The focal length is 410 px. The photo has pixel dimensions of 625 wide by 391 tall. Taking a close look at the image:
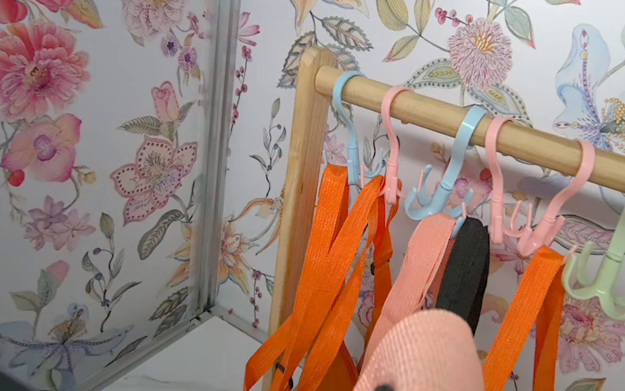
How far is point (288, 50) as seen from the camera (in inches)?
29.56

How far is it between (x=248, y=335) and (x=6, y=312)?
424mm

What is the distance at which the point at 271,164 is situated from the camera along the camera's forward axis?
83.3 cm

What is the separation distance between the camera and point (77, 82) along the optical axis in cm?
65.3

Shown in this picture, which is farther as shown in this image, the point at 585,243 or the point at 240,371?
the point at 240,371

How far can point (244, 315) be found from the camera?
3.195ft

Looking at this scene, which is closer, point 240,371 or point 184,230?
point 240,371

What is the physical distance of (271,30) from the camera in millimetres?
761

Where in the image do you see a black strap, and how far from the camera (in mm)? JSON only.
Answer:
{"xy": [467, 264], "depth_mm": 374}

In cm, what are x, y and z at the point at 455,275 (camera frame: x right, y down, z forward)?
(14.2, 7.2, 38.1)

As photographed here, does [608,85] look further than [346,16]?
No

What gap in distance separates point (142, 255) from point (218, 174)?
0.196 metres

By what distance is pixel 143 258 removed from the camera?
0.845 metres

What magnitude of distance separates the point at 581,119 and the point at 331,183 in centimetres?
36.3

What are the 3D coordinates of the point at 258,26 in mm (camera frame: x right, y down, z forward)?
(-93, -293, 776)

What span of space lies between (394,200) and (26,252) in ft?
1.818

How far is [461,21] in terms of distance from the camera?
56.6cm

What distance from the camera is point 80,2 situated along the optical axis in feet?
2.032
